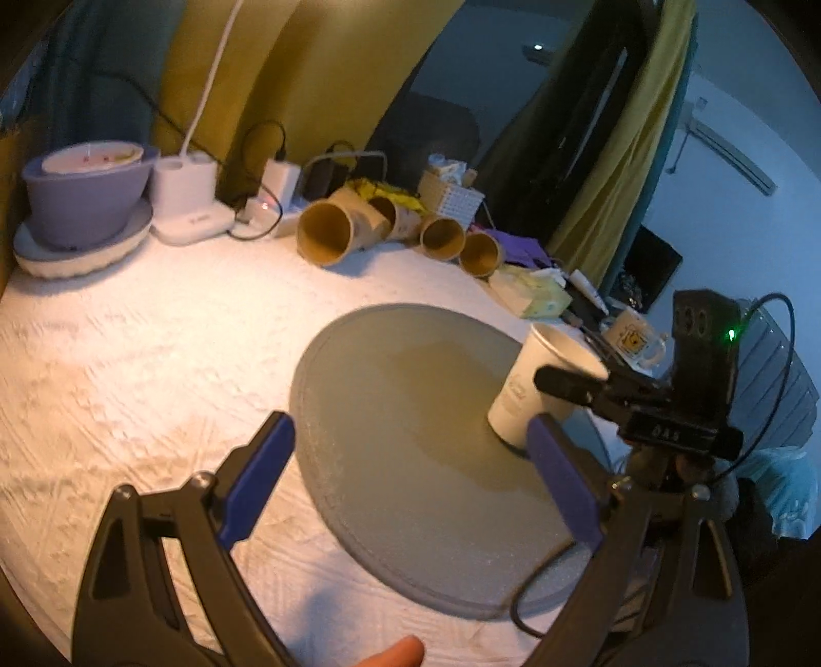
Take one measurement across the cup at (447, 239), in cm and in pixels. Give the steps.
Real span ≈ 7.5 cm
Edges: (420, 233), (464, 244)
Span in the image = √((464 − 420)² + (244 − 233)²) = 45 px
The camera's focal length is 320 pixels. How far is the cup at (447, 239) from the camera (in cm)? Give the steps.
Distance from the camera = focal length × real span / span in the image = 320 × 7.5 / 45 = 53.3 cm
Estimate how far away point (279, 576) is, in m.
0.10
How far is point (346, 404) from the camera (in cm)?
20.2
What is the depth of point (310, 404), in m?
0.19
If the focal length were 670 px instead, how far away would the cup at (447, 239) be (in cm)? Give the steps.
Distance from the camera = focal length × real span / span in the image = 670 × 7.5 / 45 = 111.7 cm
